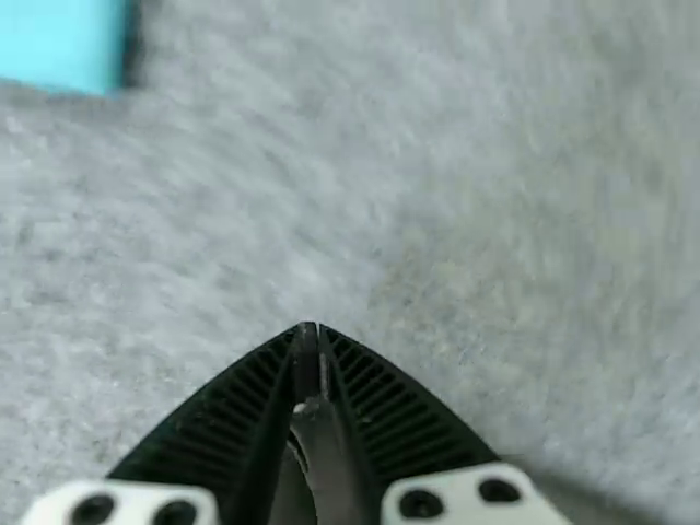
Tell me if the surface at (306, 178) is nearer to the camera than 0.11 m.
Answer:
No.
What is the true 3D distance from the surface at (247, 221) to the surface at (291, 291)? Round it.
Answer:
Approximately 3 cm.
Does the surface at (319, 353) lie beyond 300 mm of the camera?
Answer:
No.
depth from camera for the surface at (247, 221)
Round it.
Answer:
Approximately 15 cm.
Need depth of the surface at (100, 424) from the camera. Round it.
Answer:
Approximately 16 cm.
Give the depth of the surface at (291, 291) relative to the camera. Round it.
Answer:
Approximately 16 cm.
